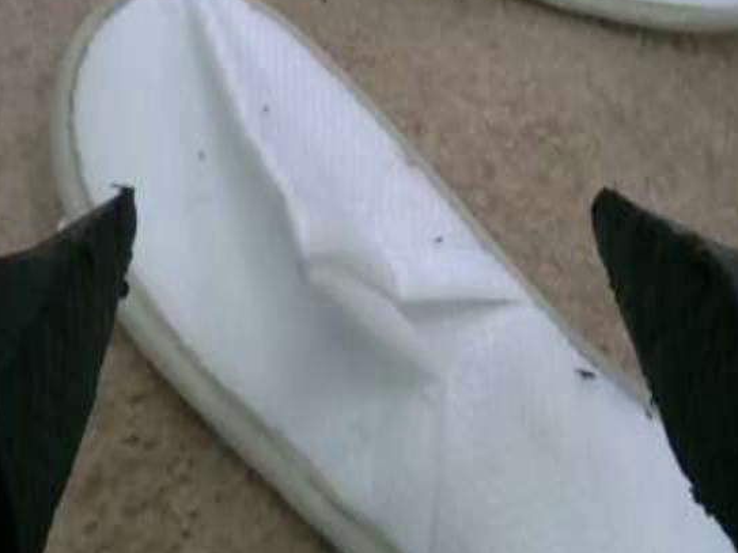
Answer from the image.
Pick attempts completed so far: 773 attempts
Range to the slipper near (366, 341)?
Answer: The depth of the slipper near (366, 341) is 166 mm.
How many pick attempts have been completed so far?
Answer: 773 attempts
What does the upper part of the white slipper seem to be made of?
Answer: Thin white fabric
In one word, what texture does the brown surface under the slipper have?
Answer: Speckled
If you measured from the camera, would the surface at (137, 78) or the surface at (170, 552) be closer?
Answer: Comparing the surface at (137, 78) with the surface at (170, 552), the nearer to the camera is the surface at (170, 552).
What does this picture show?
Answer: A white slipper lies on a brown, speckled surface between two dark gripper fingers, with part of another white item at the top edge.
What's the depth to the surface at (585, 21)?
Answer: Seen from the camera, the surface at (585, 21) lies at a depth of 289 mm.
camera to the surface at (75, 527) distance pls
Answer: From the viewpoint of this photo, the surface at (75, 527) is 152 mm away.
